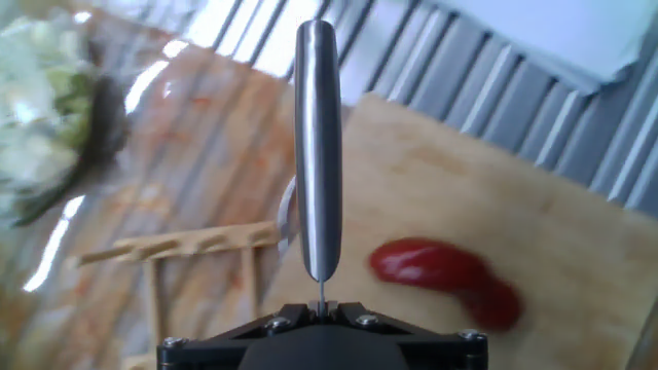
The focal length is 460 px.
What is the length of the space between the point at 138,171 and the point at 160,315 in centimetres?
12.9

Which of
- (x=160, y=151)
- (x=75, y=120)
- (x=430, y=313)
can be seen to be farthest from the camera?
(x=160, y=151)

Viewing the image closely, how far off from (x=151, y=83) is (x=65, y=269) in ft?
0.598

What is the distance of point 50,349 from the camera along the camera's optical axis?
409 millimetres

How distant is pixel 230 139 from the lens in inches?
16.55

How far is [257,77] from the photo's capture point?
421 millimetres

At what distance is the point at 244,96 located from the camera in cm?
42.2

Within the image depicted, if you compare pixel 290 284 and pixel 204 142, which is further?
pixel 204 142

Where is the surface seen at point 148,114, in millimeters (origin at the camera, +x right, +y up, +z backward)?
(-167, 60, -424)

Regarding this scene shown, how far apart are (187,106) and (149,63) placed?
0.053 meters

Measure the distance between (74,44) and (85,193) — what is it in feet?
0.436

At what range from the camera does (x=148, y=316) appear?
402 mm

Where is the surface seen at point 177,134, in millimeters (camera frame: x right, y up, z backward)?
(-141, 42, -424)

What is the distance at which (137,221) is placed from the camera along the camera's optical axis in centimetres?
41.6

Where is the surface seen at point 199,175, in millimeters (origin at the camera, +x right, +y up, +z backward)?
(-119, 5, -419)

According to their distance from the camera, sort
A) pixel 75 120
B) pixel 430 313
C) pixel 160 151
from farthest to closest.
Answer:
pixel 160 151
pixel 75 120
pixel 430 313

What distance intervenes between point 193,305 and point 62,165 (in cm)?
16.1

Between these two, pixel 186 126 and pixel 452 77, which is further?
pixel 186 126

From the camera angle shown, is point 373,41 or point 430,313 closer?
point 430,313

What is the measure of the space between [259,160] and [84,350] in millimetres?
226

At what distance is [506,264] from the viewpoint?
36.5cm

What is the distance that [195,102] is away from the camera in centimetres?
42.5

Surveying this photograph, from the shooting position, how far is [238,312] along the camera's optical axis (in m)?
0.399
